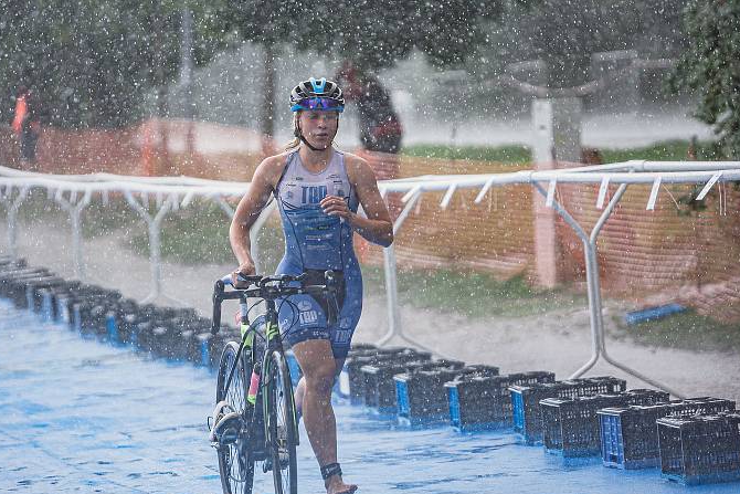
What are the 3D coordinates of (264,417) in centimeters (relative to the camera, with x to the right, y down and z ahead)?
(-46, 74, 1331)

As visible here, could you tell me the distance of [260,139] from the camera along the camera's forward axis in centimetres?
6301

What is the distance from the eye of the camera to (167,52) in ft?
231

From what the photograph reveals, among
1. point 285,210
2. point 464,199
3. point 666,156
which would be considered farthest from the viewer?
point 666,156

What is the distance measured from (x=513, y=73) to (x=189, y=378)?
49456mm

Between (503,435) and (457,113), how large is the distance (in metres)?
57.4

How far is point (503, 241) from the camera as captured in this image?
3934 cm

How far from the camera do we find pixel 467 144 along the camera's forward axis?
69574 mm

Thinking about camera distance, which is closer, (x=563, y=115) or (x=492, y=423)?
(x=492, y=423)

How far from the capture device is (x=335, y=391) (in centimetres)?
2220

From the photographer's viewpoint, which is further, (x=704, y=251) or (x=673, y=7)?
(x=673, y=7)

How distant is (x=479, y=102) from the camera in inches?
2902

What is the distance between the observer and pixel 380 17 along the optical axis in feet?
170

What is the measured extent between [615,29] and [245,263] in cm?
6087

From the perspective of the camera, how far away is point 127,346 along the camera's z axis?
29364 millimetres

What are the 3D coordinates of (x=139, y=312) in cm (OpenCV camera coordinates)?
(-229, 65, 3037)

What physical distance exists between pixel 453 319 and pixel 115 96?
4274 centimetres

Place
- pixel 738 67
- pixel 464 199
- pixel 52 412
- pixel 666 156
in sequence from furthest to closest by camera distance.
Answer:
pixel 666 156, pixel 464 199, pixel 738 67, pixel 52 412

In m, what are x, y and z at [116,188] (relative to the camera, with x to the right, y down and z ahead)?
(-2.61, -0.60, 31.40)

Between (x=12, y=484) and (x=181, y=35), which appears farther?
(x=181, y=35)

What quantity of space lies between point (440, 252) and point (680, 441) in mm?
26748

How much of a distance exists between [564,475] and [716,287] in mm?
15207

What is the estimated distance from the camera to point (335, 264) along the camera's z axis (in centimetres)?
1388
